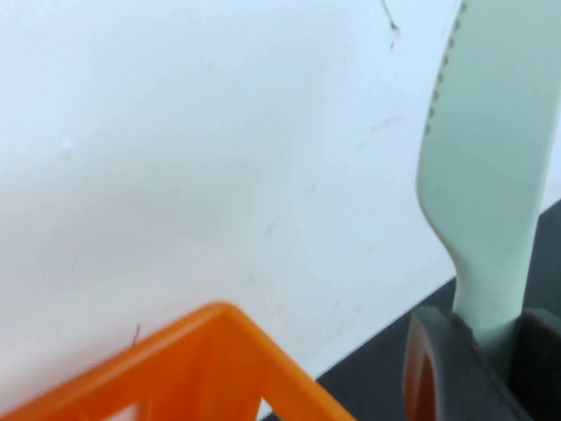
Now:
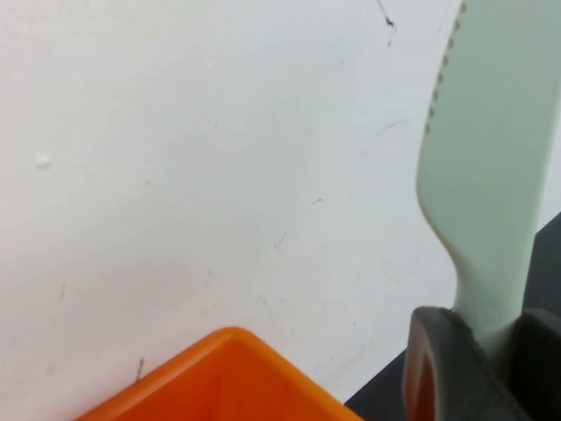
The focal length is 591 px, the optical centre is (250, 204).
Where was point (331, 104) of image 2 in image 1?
[332, 102]
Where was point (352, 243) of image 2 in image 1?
[342, 228]
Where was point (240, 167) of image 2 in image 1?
[242, 157]
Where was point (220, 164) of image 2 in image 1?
[223, 154]
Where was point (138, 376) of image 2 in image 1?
[134, 340]
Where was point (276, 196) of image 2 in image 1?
[273, 184]
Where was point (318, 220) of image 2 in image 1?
[311, 206]
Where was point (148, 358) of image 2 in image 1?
[144, 324]
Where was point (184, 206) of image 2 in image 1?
[188, 191]
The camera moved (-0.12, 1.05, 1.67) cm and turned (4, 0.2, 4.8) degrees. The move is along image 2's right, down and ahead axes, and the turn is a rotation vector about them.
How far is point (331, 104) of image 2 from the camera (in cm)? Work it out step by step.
Same point in image 1: (332, 102)
Lens distortion: small
With the camera's turn undone = (332, 102) rotated by (-4, -0.2, -4.8) degrees = (322, 138)
Parallax in y = 138 − 104 = 34 px
Pixels from centre = 138 − 204 = -66 px
Depth = (focal length × move down − pixels from centre × move ahead) ÷ parallax = (591 × 1.05 − (-66) × 1.67) ÷ 34 = (620.55 − (-110.22)) ÷ 34 = 730.77 ÷ 34 = 21.5 cm
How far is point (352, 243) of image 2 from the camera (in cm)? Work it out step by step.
Same point in image 1: (342, 228)
Lens distortion: small
With the camera's turn undone = (342, 228) rotated by (-4, -0.2, -4.8) degrees = (344, 262)
Parallax in y = 262 − 243 = 19 px
Pixels from centre = 262 − 204 = 58 px
Depth = (focal length × move down − pixels from centre × move ahead) ÷ parallax = (591 × 1.05 − 58 × 1.67) ÷ 19 = (620.55 − 96.86) ÷ 19 = 523.69 ÷ 19 = 27.6 cm
